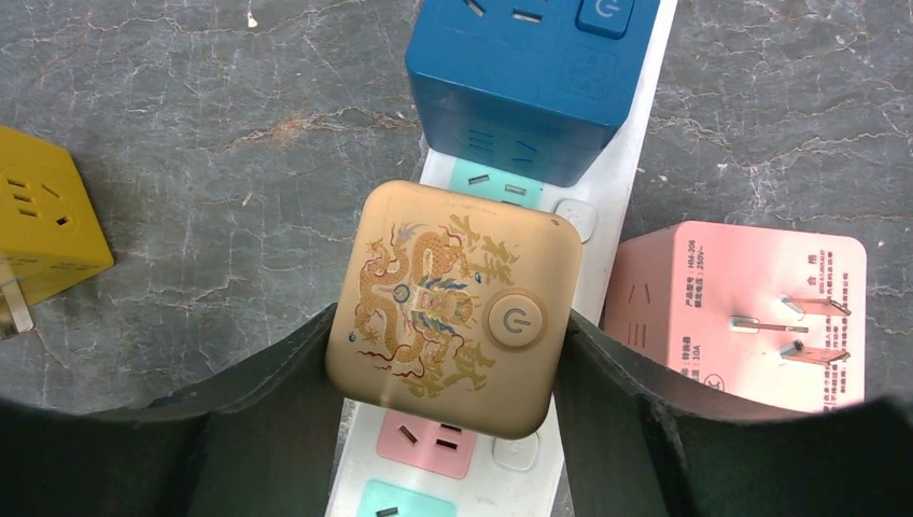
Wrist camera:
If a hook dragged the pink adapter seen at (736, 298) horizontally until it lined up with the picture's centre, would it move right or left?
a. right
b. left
b
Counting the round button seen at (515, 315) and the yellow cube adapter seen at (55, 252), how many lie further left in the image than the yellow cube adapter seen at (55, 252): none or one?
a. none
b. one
a
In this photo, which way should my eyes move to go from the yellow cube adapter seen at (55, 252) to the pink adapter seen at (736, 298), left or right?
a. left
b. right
b
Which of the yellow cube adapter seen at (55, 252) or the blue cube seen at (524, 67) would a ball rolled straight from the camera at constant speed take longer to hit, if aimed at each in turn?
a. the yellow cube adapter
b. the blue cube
a
